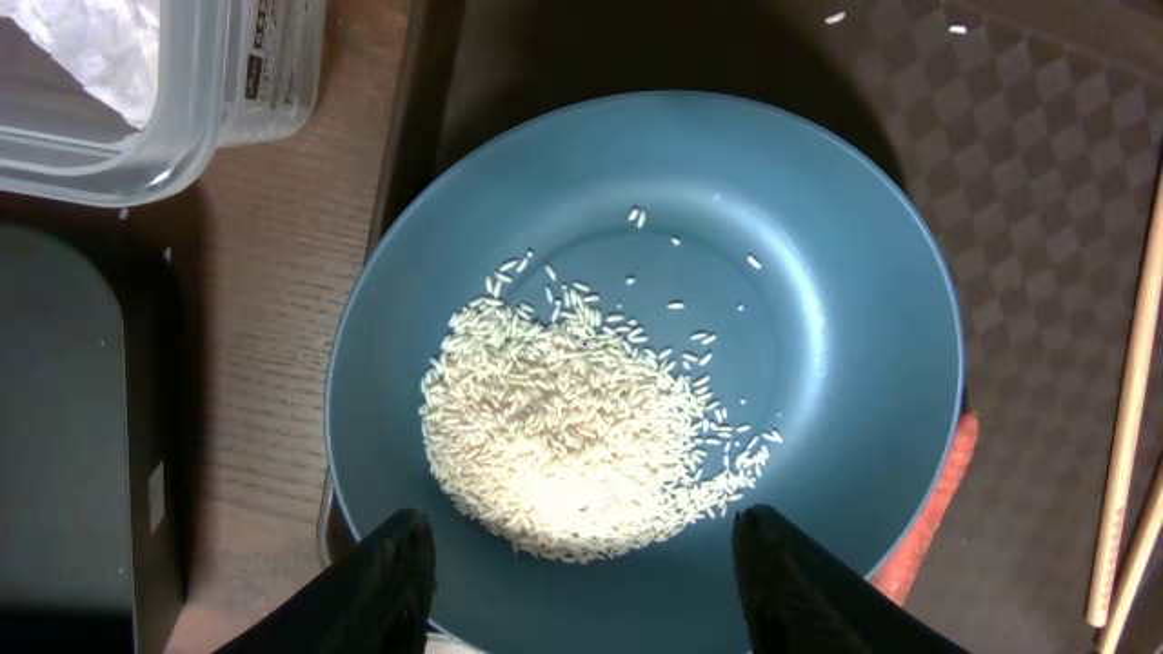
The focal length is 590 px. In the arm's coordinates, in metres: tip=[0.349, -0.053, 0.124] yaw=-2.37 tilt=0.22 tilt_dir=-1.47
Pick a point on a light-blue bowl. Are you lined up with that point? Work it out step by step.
Light-blue bowl: at (838, 347)
Going straight down, the gripper lands at: (537, 323)
Offset right in the image ~ 0.111 m
Offset up in the image ~ -0.009 m
Image right, in the arm's axes = (cos(yaw), sin(yaw)) = (cos(-2.37), sin(-2.37)) = (-0.717, -0.697)
Image up, in the arm's axes = (-sin(yaw), cos(yaw)) = (0.697, -0.717)
Move = offset right * image right + offset up * image up = 0.111 * (-0.717, -0.697) + (-0.009) * (0.697, -0.717) = (-0.086, -0.071) m
Goal = tip + move = (0.349, -0.053) + (-0.086, -0.071) = (0.263, -0.124) m
Distance to move = sqrt((-0.086)**2 + (-0.071)**2) = 0.112 m
Lined up (within 0.02 m)? 0.112 >= 0.02, so no
